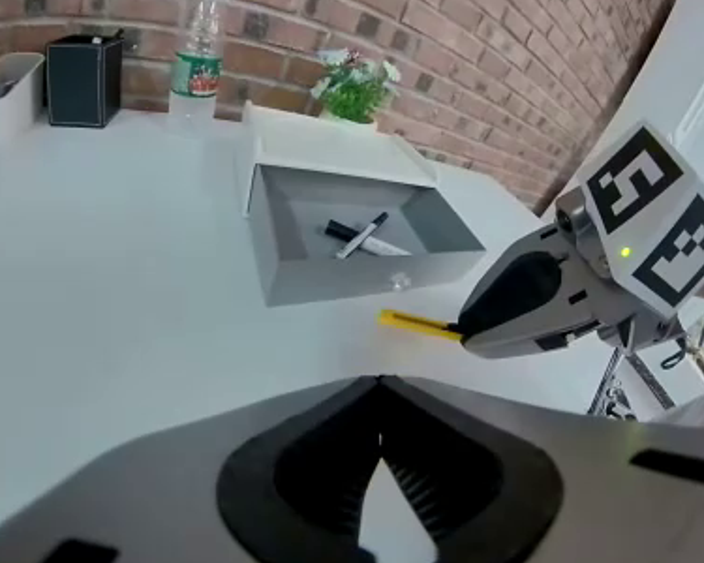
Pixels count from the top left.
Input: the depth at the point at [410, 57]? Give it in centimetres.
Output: 46.1 centimeters
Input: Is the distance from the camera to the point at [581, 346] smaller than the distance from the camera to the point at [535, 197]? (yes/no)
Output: yes
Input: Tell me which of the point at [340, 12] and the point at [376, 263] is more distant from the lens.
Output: the point at [340, 12]
